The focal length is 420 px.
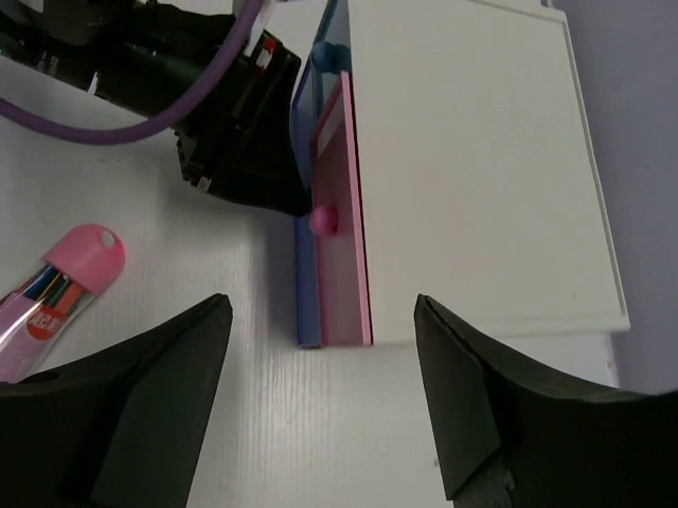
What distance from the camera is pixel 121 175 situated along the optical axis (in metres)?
0.330

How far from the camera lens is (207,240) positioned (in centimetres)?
34.0

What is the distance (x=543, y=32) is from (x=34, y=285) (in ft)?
1.255

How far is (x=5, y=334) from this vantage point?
24.8 cm

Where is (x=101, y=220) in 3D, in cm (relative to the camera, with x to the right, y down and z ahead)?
(-18.4, -3.1, 31.8)

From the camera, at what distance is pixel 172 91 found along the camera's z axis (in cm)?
21.9

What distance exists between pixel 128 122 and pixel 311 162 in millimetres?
171

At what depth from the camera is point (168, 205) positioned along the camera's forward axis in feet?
1.106

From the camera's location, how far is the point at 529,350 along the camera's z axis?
0.417m

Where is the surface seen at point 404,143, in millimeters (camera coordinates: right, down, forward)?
(36, -65, 229)

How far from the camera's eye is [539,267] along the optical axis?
23.7 cm

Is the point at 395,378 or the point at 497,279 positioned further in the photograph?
the point at 395,378

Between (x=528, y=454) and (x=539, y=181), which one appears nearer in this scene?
(x=528, y=454)

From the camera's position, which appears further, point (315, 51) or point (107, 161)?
point (107, 161)

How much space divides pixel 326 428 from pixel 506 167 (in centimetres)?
23.9

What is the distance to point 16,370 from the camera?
0.253m

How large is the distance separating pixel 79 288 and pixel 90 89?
0.130 metres

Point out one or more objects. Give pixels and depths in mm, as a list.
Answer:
- darker blue drawer (305,286): 321 mm
- pink drawer (344,265): 225 mm
